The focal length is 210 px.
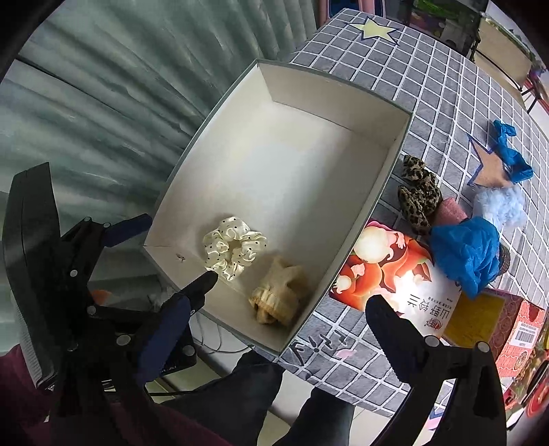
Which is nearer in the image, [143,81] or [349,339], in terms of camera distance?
[349,339]

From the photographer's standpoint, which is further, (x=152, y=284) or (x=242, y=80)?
(x=152, y=284)

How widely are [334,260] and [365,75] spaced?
12.26 inches

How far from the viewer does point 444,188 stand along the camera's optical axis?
8.93 inches

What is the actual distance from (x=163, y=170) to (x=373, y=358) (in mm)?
757

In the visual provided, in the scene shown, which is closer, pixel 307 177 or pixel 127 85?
pixel 307 177

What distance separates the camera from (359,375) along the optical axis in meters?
0.231

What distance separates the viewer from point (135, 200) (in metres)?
0.574

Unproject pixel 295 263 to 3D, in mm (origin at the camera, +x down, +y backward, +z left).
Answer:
(37, -267, -24)

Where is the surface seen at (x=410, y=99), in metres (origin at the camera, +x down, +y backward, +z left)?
(-0.221, -0.242, -0.220)

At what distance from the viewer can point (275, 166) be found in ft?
0.927

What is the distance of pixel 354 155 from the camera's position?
259 mm

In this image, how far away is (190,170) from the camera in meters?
0.231

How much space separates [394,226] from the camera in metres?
0.243

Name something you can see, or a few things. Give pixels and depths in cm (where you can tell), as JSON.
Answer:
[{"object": "large white open box", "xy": [391, 161], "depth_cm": 17.0}, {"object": "leopard-print scrunchie", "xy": [419, 199], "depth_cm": 20.0}, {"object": "red printed packet", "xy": [395, 274], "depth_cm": 18.1}, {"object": "grey checked tablecloth", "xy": [439, 69]}, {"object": "pink cloth", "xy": [450, 211], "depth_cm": 20.0}, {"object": "blue plastic bag", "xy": [467, 250]}]

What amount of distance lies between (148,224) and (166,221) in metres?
0.059

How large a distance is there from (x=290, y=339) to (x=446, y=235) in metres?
0.175

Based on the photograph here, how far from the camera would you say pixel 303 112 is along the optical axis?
279mm
